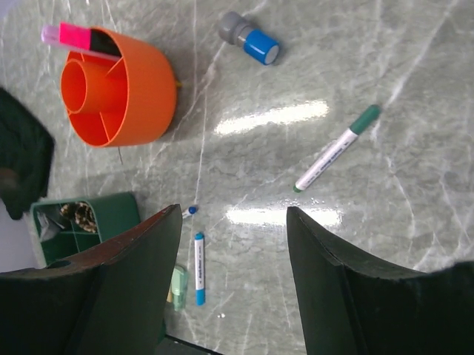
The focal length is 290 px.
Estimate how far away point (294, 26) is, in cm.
31.2
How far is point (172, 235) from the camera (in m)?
0.133
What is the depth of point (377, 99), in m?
0.282
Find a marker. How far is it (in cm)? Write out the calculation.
Pixel: (371, 114)
Endpoints: (294, 190), (379, 106)
Span in the image = sqrt((379 - 294)^2 + (190 - 106)^2) = 120 px
Actual span ≈ 12.4 cm
Distance = focal length * actual span / span in the image = 290 * 12.4 / 120 = 30.0 cm
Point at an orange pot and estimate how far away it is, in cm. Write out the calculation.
Pixel: (121, 103)
Endpoints: (62, 74), (173, 112)
Span in the image = sqrt((173 - 62)^2 + (112 - 74)^2) = 117 px
Actual span ≈ 14.3 cm
Distance = focal length * actual span / span in the image = 290 * 14.3 / 117 = 35.4 cm
